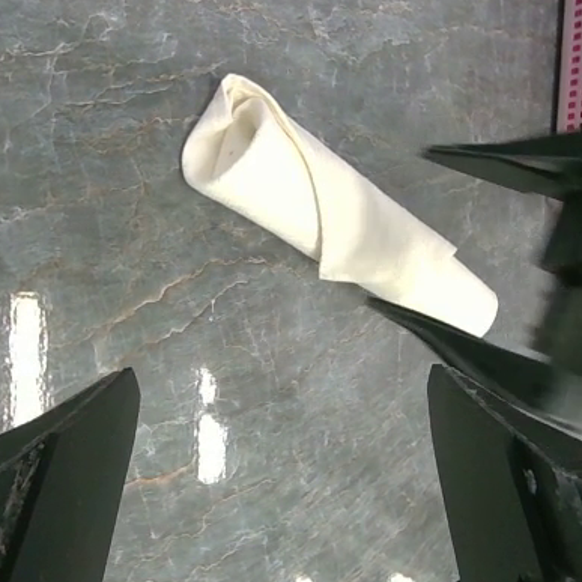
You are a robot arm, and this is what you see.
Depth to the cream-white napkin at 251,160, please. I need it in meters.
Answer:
It's about 0.281 metres away.
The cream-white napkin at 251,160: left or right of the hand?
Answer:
Left!
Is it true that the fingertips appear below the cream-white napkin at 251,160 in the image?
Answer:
Yes.
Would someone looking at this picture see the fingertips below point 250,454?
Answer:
No.
